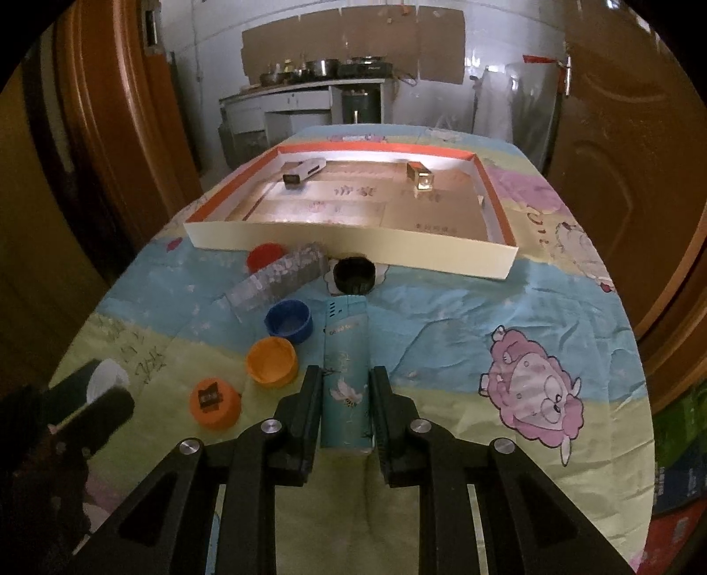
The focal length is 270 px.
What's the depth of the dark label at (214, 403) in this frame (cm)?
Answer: Looks like 13.2 centimeters.
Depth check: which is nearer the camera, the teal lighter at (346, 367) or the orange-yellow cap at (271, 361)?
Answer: The teal lighter is closer to the camera.
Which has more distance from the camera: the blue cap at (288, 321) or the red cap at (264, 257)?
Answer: The red cap is further away.
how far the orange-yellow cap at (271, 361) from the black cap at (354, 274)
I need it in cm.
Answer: Somewhere around 8.4 centimeters.
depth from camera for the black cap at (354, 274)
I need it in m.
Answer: Roughly 0.195 meters from the viewpoint.
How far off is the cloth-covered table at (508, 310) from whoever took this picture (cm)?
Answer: The depth is 17.1 centimeters.
